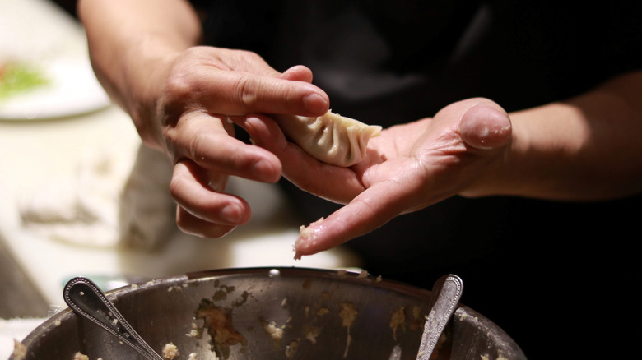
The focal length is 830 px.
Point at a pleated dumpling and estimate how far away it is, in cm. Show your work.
Position in the image: (329, 136)
Edges: (273, 117), (367, 144)
Size in the image = √((367 − 273)² + (144 − 117)²) = 98 px
Actual size ≈ 6.0 cm
Depth = focal length × actual size / size in the image = 830 × 6.0 / 98 = 50.8 cm
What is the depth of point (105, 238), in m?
0.685
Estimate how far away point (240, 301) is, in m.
0.466
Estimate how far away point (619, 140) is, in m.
0.602
